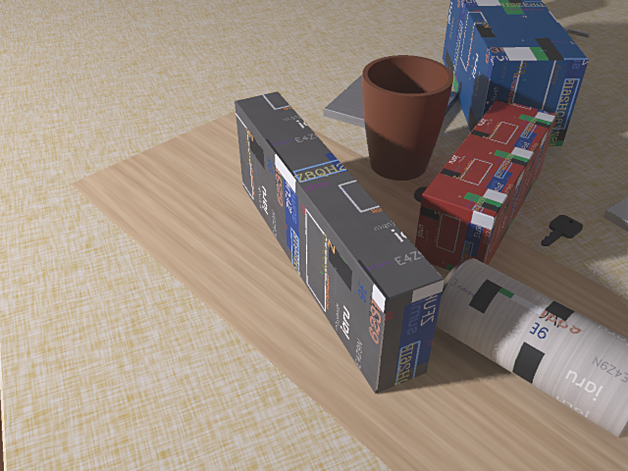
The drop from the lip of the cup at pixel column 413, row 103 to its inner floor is 0.09m.
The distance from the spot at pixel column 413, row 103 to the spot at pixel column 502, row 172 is 0.09m.
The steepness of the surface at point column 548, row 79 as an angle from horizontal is 90°.
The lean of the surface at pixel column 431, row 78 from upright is 4°.
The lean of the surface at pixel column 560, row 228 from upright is 88°.
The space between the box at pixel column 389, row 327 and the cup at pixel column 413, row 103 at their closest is 0.07m.
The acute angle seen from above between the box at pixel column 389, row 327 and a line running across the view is 65°.
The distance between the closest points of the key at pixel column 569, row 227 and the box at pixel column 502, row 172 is 0.03m.
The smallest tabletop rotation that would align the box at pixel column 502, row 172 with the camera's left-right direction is 59°.
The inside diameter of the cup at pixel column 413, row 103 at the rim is 0.07m.
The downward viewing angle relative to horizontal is 41°.
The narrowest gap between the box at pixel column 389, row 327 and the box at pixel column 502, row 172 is 0.05m.
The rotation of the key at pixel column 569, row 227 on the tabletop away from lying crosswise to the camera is 41°.
